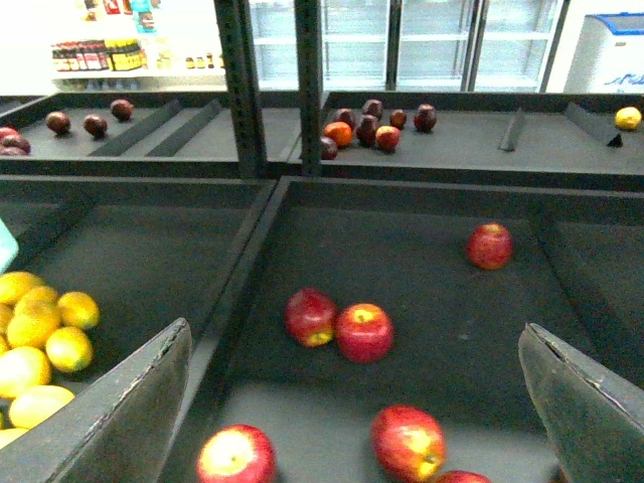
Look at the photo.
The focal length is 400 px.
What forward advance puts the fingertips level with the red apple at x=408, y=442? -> about 0.193m
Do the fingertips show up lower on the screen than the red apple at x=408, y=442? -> no
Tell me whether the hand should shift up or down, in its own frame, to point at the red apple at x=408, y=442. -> down
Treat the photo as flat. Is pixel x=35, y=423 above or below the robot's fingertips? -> below
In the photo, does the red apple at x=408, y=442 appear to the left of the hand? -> no
